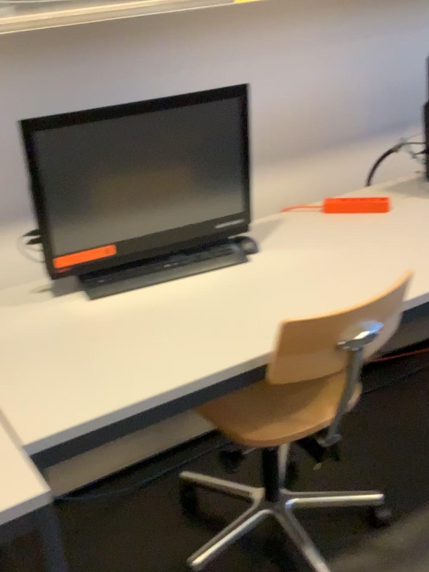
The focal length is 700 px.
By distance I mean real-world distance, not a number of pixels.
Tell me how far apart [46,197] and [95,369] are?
50cm

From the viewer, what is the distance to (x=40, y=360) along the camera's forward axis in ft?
4.69

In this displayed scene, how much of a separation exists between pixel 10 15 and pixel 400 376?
5.99 feet

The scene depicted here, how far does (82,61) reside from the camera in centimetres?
194

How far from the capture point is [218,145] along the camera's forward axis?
1805 mm

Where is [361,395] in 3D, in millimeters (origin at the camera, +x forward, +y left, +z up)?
(2520, -527, -395)

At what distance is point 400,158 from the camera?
2.59 meters

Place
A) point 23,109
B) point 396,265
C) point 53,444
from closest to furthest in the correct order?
1. point 53,444
2. point 396,265
3. point 23,109

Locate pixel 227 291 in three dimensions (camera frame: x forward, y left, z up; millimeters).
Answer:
(1704, -33, -15)

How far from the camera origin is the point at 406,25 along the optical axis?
2.53m

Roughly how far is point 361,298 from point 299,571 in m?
0.74

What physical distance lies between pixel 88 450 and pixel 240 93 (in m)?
1.20

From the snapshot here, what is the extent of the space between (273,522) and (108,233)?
3.05ft

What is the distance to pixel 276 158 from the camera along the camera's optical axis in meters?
2.41

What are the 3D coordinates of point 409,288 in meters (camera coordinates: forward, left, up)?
(1.58, -0.44, -0.01)

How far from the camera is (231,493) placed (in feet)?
6.69

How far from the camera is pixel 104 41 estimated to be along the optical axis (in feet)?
6.41

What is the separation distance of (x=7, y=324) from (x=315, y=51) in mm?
1413

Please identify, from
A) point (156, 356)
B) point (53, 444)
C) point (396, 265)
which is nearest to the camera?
point (53, 444)

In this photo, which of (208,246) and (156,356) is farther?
(208,246)

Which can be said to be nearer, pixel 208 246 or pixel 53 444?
pixel 53 444

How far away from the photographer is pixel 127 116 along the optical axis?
1658 millimetres
